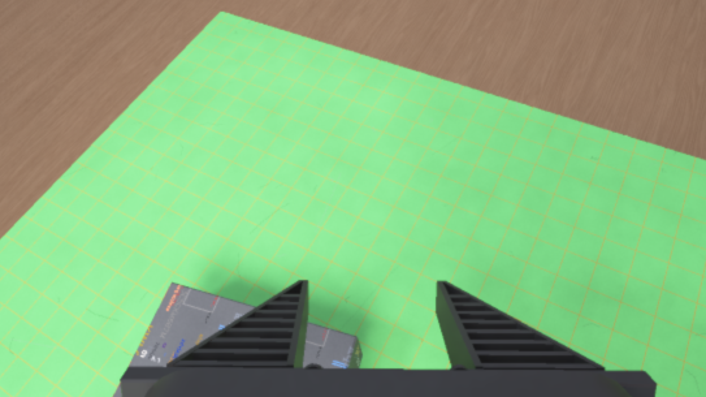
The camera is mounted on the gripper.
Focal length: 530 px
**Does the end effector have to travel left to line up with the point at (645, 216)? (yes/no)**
no

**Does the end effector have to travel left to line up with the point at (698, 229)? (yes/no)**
no

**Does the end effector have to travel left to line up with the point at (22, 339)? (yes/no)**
yes

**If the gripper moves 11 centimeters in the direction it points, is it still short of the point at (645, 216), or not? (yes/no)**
no

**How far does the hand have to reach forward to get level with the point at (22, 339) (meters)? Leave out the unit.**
0.07

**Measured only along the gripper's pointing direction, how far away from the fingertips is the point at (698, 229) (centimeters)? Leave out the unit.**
8

